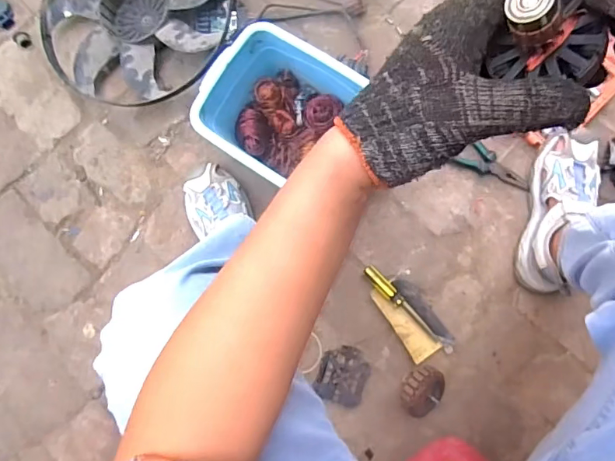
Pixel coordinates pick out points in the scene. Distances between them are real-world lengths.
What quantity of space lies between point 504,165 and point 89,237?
0.75 metres

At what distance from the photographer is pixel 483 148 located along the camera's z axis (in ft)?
2.50

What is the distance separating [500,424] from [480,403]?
45 mm

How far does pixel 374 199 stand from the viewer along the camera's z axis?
80.4 centimetres

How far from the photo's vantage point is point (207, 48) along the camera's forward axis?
32.69 inches

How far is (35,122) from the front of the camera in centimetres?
91.8

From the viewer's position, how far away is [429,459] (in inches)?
24.78

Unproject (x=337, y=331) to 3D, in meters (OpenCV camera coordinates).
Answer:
(0.054, 0.174, 0.801)

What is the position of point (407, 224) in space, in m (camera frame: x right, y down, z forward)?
(0.176, -0.010, 0.792)

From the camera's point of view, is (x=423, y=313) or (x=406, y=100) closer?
(x=406, y=100)

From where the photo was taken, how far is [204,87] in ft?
2.35

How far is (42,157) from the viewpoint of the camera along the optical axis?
0.91 m

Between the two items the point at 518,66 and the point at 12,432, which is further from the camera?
the point at 12,432

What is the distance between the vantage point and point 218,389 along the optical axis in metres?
0.26

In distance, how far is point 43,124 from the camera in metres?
0.92

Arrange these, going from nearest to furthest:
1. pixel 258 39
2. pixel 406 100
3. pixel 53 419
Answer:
pixel 406 100
pixel 258 39
pixel 53 419

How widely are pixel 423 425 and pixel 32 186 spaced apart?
0.82 m

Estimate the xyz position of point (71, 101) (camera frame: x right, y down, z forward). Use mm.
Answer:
(-436, -241, 914)

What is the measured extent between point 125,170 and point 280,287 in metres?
0.71

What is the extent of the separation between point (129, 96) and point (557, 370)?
0.88 meters

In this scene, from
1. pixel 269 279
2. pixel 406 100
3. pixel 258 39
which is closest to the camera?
pixel 406 100

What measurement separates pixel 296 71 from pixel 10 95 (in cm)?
56.7

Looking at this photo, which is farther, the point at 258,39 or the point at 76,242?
the point at 76,242
